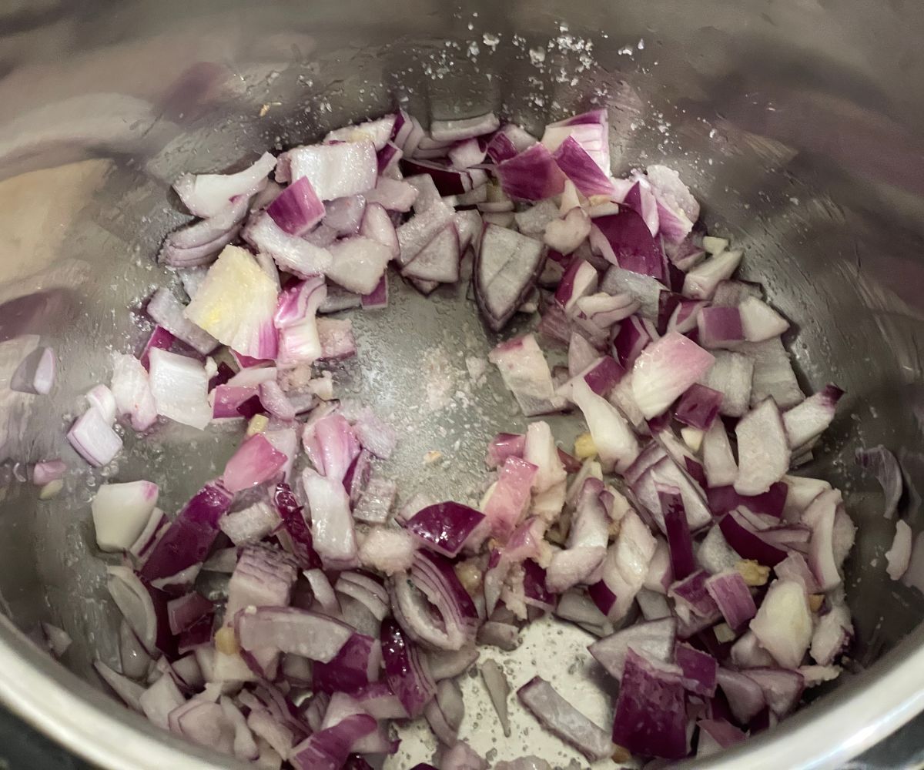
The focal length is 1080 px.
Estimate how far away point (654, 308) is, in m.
0.310
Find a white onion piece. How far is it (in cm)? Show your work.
Pixel: (222, 187)
Endpoints: (181, 199), (276, 162)
Size in pixels = √((276 − 181)² + (199 − 162)²) = 102 px
True size ≈ 2.9 cm
Distance from the camera = focal length × true size / size in pixels = 1080 × 2.9 / 102 = 30.7 cm
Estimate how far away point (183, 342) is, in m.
0.305
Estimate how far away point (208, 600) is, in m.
0.284
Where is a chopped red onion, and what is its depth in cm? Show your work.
Pixel: (292, 632)
Endpoints: (235, 624), (347, 640)
Size in pixels = √((347 − 235)² + (640 − 624)²) = 113 px
True size ≈ 2.8 cm
Distance from the camera = focal length × true size / size in pixels = 1080 × 2.8 / 113 = 26.8 cm
